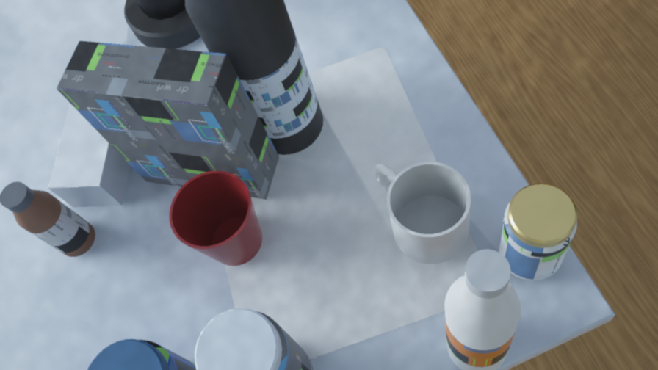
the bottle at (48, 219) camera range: 68.4 cm
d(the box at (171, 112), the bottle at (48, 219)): 20.4 cm
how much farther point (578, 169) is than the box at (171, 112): 104.0 cm
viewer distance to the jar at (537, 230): 56.5 cm
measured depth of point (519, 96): 176.3 cm
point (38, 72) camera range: 90.4 cm
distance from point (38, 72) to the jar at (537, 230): 71.6 cm
